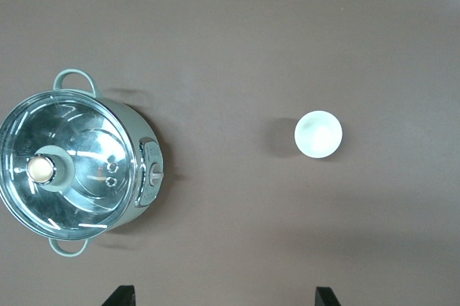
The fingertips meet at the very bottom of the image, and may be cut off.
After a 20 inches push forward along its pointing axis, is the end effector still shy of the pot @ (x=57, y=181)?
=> No
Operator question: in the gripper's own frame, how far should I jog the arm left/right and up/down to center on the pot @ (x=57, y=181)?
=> The gripper should go 0.264 metres to the left and 0.048 metres up.
